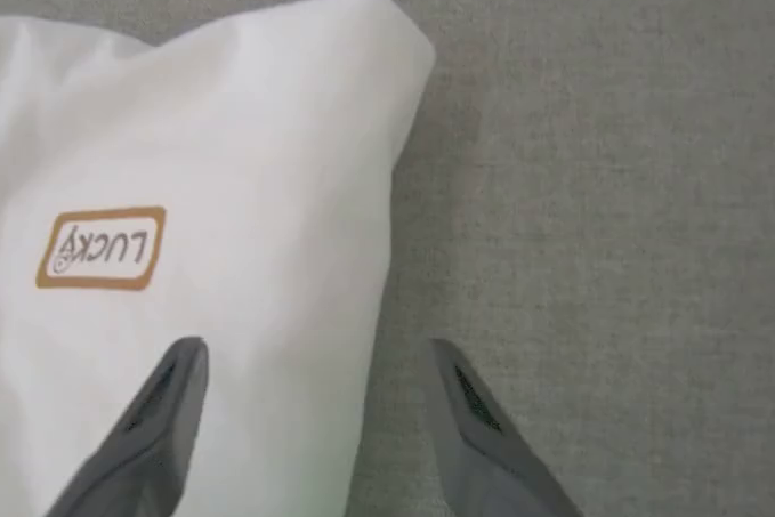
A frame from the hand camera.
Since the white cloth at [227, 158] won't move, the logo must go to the right in the image to meet it.
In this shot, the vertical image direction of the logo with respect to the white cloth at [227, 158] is down.
